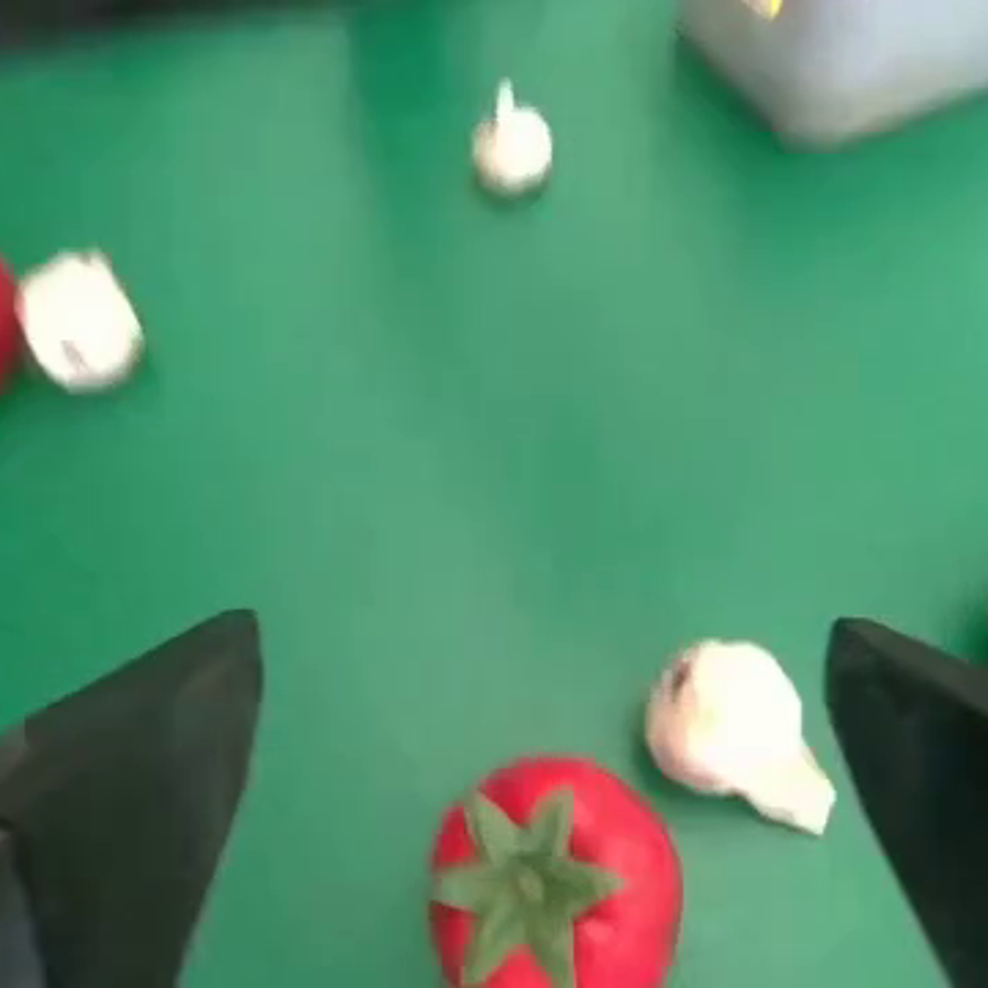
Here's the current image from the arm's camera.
Would the gripper fingertips undershoot the white garlic bulb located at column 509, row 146 given a forward move of 0.2 meters? Yes or no?

Yes

Which horizontal side of the red fruit located at column 558, row 882 does the robot's hand occupy in the photo?

left

Vertically in the frame, which direction is the white garlic bulb from the red fruit located at column 558, row 882: down or up?

up

Tell me whether the white garlic bulb has to head closer to the camera or farther from the camera to reach the red fruit located at column 558, row 882.

closer

